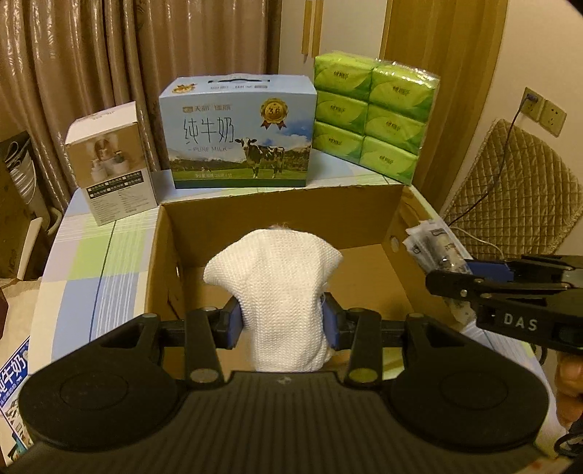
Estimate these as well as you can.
Would you say the spot at pixel (313, 97) is behind the spot at pixel (289, 43), depth-wise, from the camera's view?
No
Judging from the image, how far is the spot at pixel (289, 43) from the spot at pixel (215, 272)? Round it.
Around 120 centimetres
What is the Euclidean distance between the spot at pixel (359, 79) and the spot at pixel (486, 341)? Round it.
Around 55 centimetres
